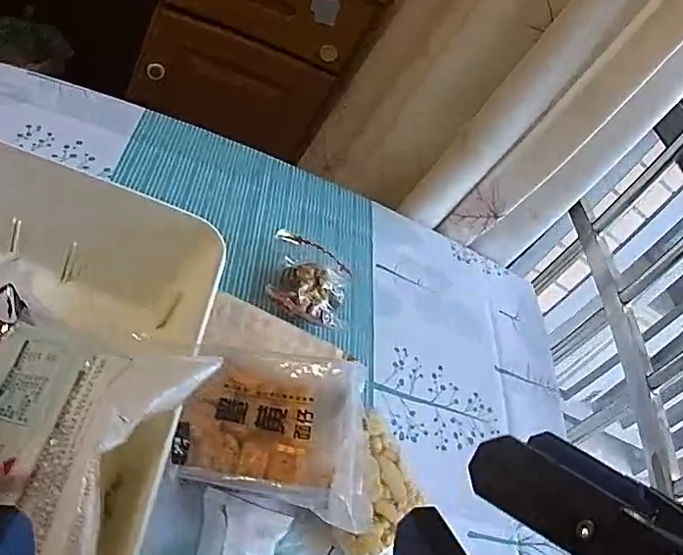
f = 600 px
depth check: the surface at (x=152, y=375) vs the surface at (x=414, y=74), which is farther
The surface at (x=414, y=74).

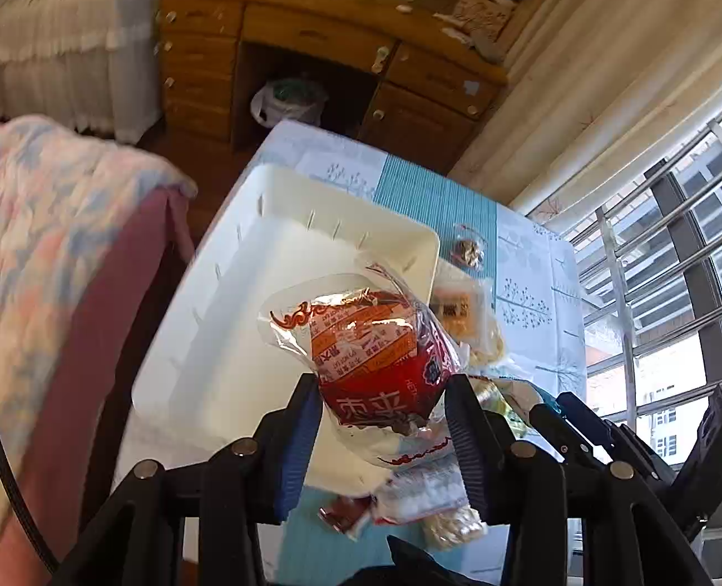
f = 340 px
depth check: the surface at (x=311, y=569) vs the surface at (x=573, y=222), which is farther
The surface at (x=573, y=222).

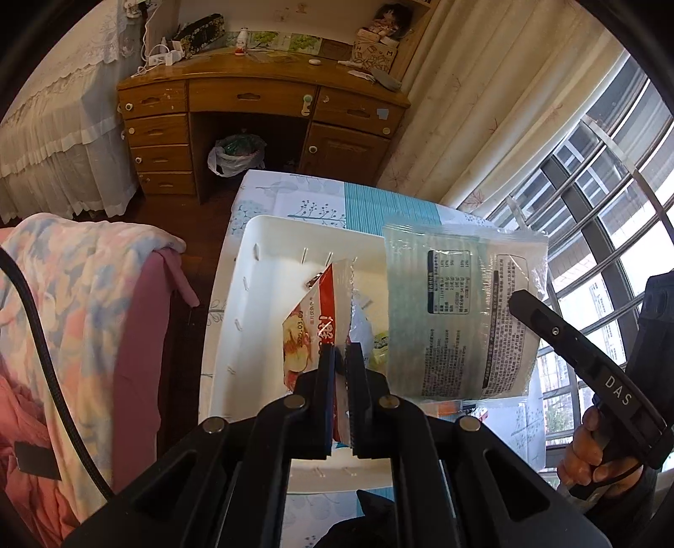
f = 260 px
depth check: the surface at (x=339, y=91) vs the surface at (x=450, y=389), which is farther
The surface at (x=339, y=91).

